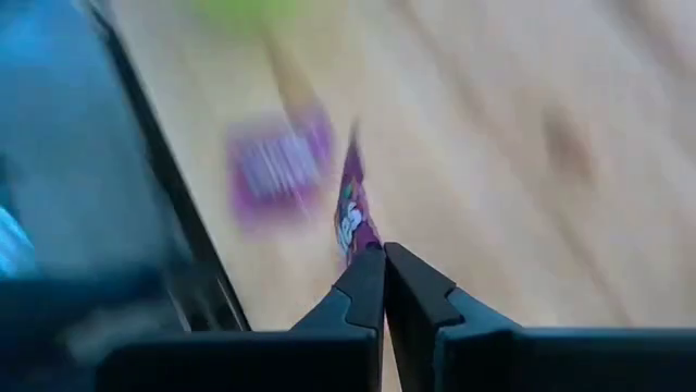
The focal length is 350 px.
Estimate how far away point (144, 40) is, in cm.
32.8
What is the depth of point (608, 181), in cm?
20.5
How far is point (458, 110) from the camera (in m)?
0.235
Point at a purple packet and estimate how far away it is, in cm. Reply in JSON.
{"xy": [278, 162], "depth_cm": 27.2}
